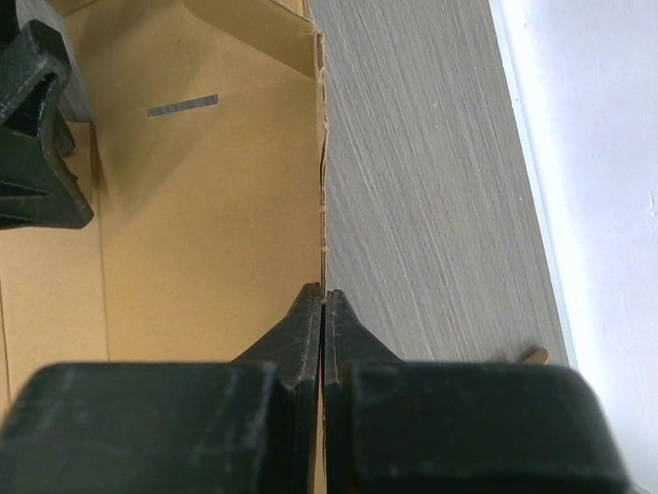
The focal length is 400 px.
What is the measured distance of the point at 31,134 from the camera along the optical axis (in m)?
0.156

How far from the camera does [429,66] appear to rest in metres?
0.387

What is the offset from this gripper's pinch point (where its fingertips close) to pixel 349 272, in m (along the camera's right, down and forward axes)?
(0.019, 0.005, 0.217)

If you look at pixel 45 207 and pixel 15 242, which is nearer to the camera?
pixel 45 207

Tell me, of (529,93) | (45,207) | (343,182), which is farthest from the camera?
(529,93)

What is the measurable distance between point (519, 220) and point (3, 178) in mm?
464

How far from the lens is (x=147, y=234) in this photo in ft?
0.852

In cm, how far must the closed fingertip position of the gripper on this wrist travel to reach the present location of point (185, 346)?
14.6

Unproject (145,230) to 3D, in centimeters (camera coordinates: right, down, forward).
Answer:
(-12.0, -1.1, 26.0)

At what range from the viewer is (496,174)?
441 millimetres

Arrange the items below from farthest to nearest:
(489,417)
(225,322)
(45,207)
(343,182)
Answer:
1. (343,182)
2. (225,322)
3. (45,207)
4. (489,417)

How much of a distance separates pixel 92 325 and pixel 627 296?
0.545 meters

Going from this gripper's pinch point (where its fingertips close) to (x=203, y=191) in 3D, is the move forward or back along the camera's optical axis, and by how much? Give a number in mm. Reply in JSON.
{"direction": "forward", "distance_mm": 89}

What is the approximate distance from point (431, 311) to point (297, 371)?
14.29 inches

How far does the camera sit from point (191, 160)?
0.241 m

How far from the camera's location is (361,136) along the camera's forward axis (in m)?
0.360

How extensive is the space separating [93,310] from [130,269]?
4.2cm

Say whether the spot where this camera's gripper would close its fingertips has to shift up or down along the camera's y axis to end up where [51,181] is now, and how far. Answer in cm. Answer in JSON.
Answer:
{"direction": "up", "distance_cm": 4.8}

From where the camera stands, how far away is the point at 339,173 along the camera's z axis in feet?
1.159

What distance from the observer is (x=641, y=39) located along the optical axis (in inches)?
13.87

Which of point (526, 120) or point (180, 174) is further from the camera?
point (526, 120)

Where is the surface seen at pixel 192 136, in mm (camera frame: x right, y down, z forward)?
(-82, -66, 239)

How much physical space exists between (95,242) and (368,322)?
237mm

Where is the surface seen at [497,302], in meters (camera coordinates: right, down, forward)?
(0.191, 0.064, 0.460)

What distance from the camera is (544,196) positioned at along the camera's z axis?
1.581ft

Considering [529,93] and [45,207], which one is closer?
[45,207]

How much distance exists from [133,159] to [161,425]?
0.263 meters
